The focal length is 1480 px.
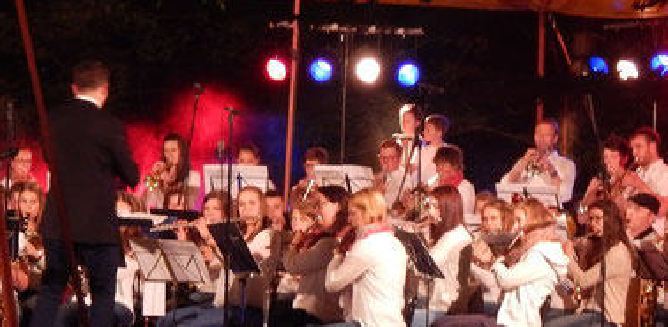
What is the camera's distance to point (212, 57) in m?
25.1

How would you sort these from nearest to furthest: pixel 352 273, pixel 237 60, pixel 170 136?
pixel 352 273 → pixel 170 136 → pixel 237 60

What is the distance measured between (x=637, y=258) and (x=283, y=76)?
23.2 ft

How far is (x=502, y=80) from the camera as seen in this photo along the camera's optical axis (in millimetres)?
23899

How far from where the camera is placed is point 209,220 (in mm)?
13779

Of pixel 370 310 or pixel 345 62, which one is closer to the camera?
pixel 370 310

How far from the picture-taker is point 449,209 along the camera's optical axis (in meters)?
13.0

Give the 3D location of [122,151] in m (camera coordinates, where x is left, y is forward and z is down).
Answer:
(1.46, 10.23, -0.09)

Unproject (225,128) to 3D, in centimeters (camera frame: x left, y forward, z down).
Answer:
(164, 2220, -53)

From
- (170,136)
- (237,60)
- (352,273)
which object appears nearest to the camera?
(352,273)

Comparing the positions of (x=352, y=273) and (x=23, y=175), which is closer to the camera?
(x=352, y=273)

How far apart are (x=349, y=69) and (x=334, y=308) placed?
670 cm

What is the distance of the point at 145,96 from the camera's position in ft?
82.4

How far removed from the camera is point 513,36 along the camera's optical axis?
2511 centimetres

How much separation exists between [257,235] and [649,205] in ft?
11.7

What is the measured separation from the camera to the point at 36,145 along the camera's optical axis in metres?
22.5

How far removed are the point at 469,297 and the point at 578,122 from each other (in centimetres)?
796

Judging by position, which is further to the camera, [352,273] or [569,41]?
[569,41]

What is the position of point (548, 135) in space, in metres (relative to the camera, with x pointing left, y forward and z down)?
(-2.28, 15.71, -0.30)

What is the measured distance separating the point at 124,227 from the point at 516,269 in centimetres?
330

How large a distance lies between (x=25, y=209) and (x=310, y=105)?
11606 mm

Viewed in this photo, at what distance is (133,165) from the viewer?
10311 mm

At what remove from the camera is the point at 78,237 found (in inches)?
398
